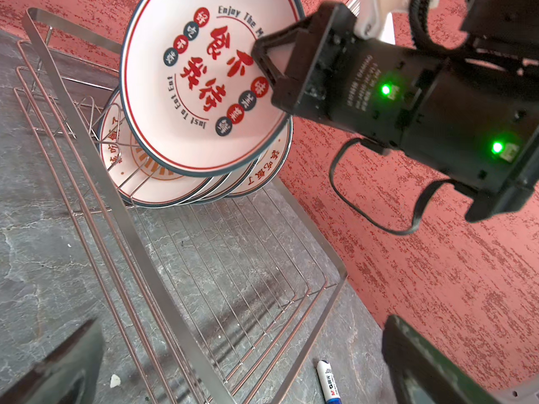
What's the lateral misalignment of the dish rack at (222, 299) relative to the jaws? Answer in inches.
Answer:
0.9 inches left.
What's the left-right, up-down, front-back correction to get the jaws on the red-character plate at (205, 120)? Answer in inches.
Answer:
1.3 inches left / 0.2 inches up / 8.4 inches forward.
What's the forward offset of the dish rack at (222, 299) from the fingertips along the tool axis? Answer in inches.
Answer:
7.8 inches.
